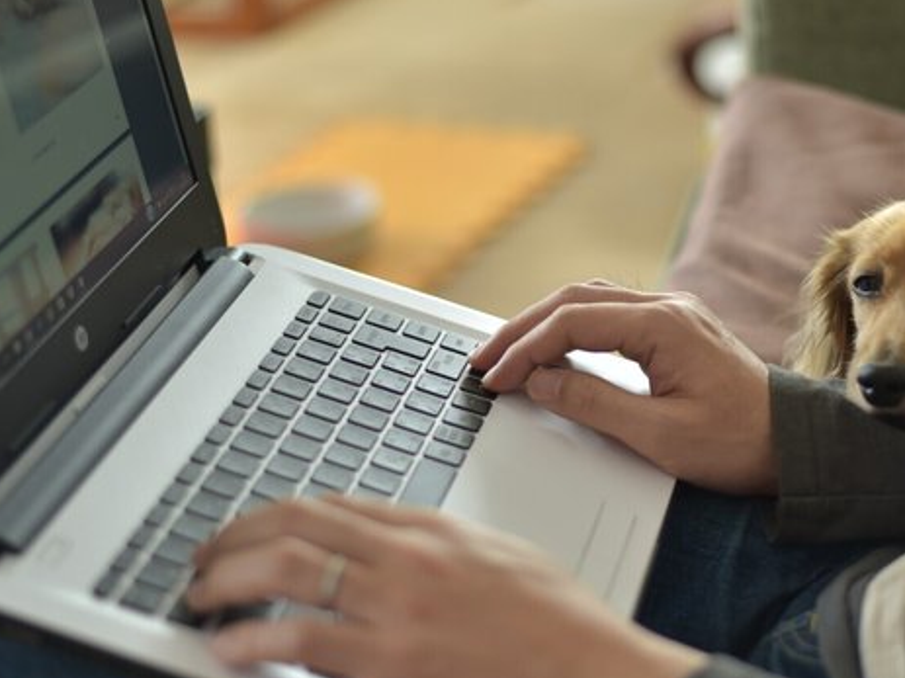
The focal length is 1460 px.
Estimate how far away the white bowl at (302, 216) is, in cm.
242.6
